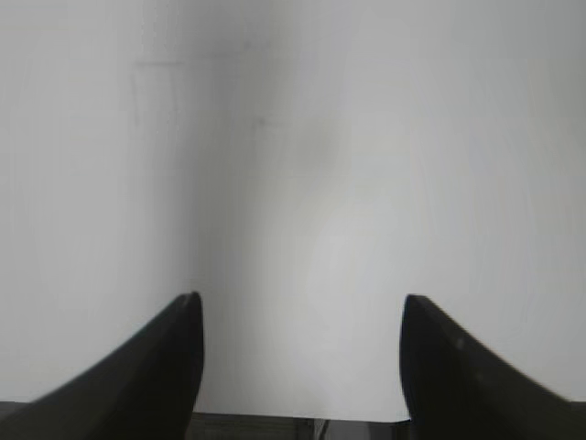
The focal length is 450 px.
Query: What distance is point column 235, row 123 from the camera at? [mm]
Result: 295 millimeters
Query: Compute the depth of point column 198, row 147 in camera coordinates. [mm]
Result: 301 millimeters
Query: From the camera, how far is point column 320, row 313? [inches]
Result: 12.4 inches
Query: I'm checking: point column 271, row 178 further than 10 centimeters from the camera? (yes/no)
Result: yes
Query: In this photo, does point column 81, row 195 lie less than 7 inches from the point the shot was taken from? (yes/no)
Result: no
